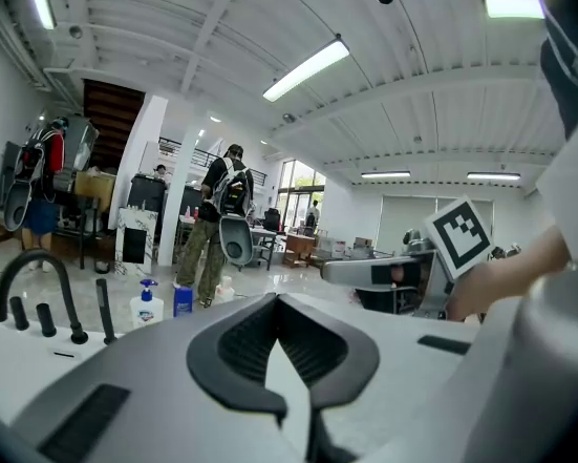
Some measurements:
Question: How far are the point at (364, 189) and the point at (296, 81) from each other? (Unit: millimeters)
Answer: Approx. 4263 mm

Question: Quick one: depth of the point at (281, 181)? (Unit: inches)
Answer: Approx. 220.1 in

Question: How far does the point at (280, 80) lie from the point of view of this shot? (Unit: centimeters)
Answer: Approx. 128.6 cm

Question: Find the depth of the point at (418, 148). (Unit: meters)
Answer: Approx. 2.367 m

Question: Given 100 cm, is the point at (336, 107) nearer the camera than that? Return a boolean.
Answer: False

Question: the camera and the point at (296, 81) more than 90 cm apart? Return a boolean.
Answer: True

